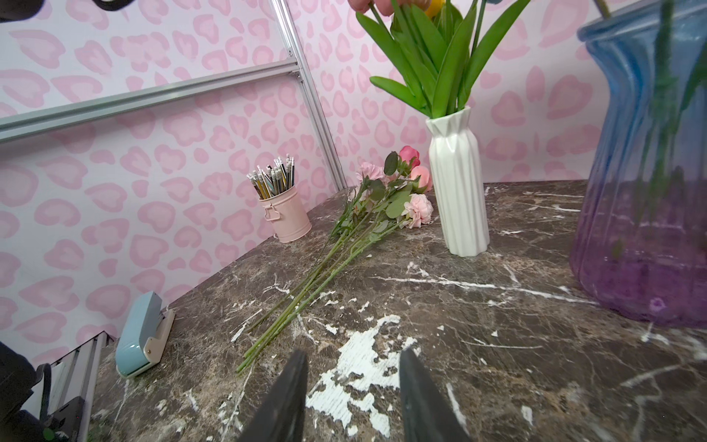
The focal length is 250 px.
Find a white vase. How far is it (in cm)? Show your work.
Location: (455, 161)
Endpoints: (449, 115), (467, 256)
Span in pixels = sqrt((467 - 449)^2 + (256 - 115)^2) = 142 px
True span ≈ 17.8 cm
Distance from the camera = focal length * true span / span in pixels = 250 * 17.8 / 142 = 31.3 cm
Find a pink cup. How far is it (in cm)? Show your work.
Location: (285, 214)
Endpoints: (270, 223), (304, 209)
Span in pixels = sqrt((304 - 270)^2 + (223 - 209)^2) = 37 px
True span ≈ 8.7 cm
Distance from the camera = focal length * true span / span in pixels = 250 * 8.7 / 37 = 58.8 cm
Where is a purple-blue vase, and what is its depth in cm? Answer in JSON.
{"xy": [639, 251], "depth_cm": 18.9}
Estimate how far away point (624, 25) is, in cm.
14.9
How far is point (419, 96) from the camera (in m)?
0.297
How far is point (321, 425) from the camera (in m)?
0.226
